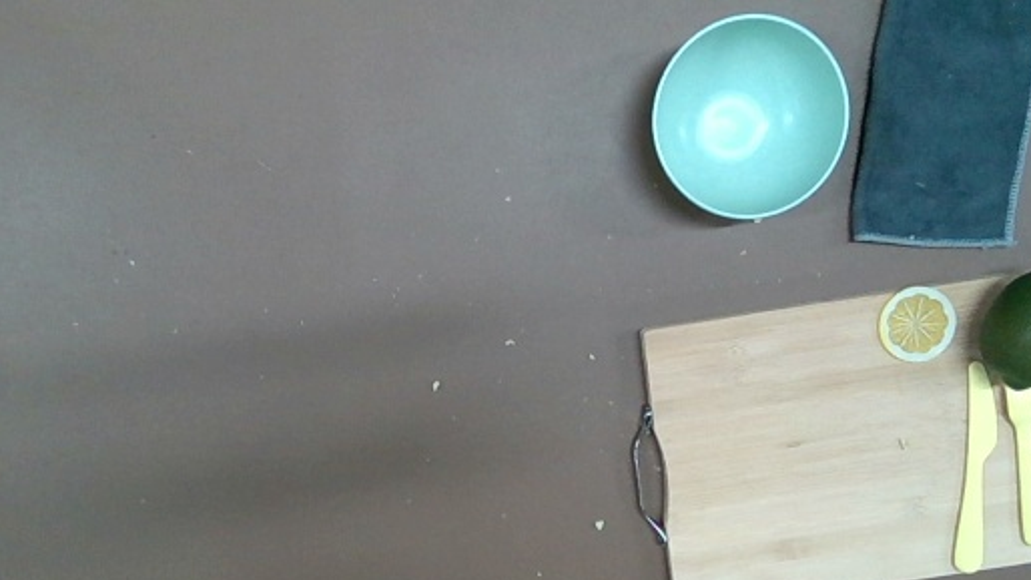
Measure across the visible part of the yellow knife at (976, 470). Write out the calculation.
Actual span ≈ 16.5 cm
Edges: (968, 573), (985, 371)
Span in the image = √((985 − 968)² + (573 − 371)²) = 203 px
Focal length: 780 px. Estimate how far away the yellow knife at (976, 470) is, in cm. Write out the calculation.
Depth = focal length × actual span / span in the image = 780 × 16.5 / 203 = 63.4 cm
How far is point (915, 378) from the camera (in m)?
0.589
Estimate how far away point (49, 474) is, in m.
0.612
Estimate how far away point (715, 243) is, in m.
0.581
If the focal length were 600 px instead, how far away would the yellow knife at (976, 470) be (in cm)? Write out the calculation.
Depth = focal length × actual span / span in the image = 600 × 16.5 / 203 = 48.8 cm
